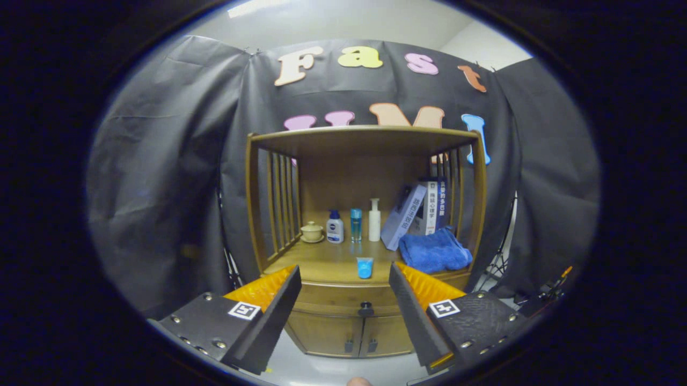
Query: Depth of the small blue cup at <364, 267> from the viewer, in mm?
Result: 382mm.
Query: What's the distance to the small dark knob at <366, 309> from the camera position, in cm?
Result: 34cm.
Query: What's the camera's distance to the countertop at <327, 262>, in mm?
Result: 468mm.
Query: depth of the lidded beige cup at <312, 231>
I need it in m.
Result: 0.62m.
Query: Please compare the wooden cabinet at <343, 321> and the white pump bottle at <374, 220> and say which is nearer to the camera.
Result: The wooden cabinet.
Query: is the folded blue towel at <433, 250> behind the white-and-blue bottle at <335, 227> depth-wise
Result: No.
